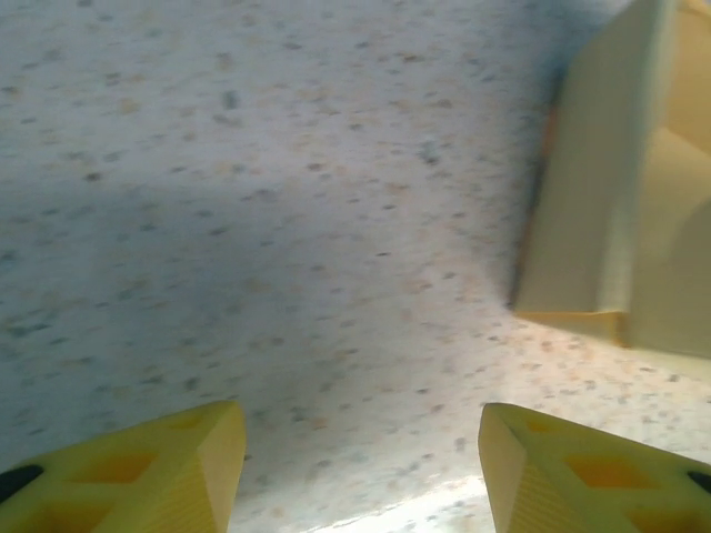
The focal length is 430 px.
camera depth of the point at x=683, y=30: 13.3 cm
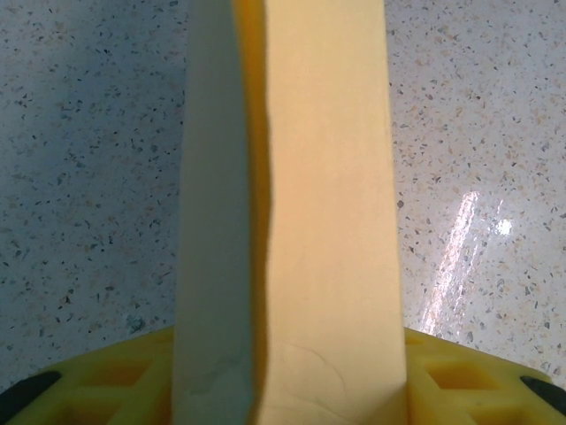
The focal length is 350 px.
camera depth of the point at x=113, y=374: 7.0 cm
